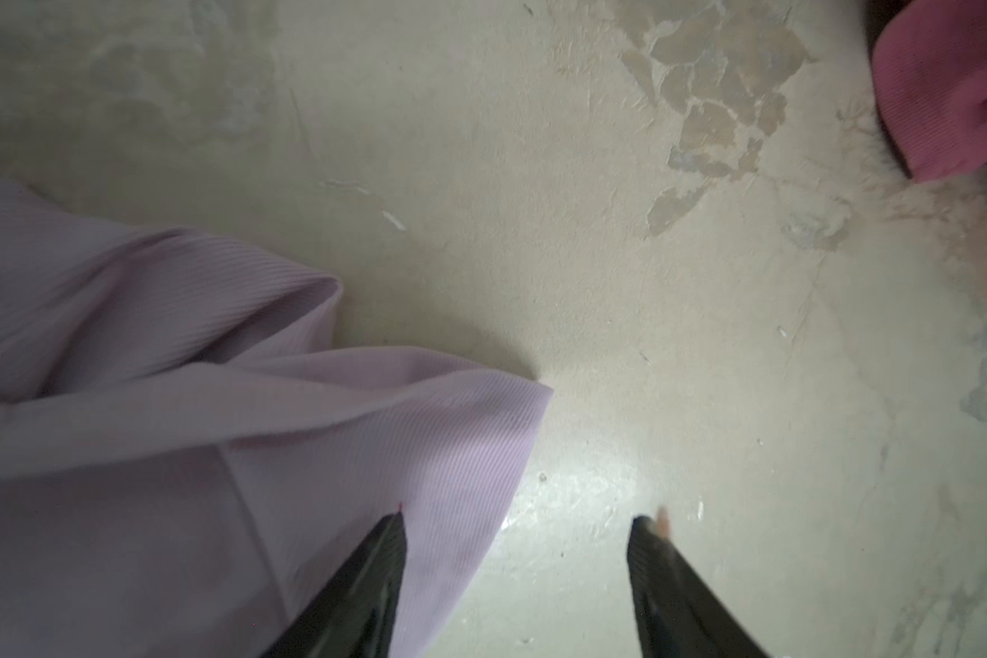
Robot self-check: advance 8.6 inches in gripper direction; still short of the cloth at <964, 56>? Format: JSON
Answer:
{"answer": false}
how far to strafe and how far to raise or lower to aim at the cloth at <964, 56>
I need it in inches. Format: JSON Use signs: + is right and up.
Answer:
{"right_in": 8.2, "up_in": 4.5}
